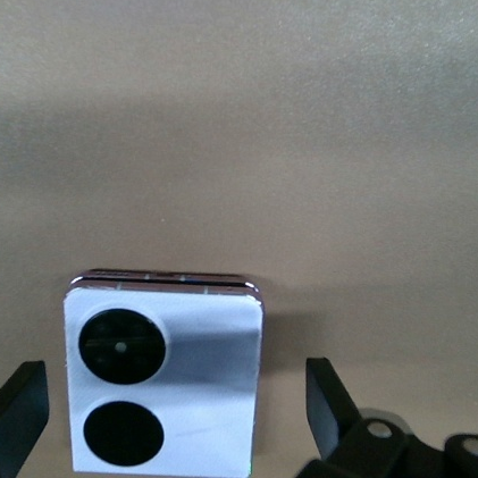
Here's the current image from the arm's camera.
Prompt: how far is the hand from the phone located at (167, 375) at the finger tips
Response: 6 millimetres

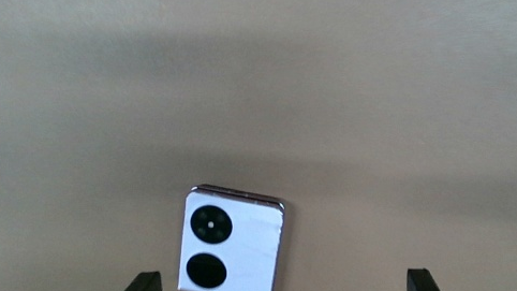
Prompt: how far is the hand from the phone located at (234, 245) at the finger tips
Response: 150 millimetres

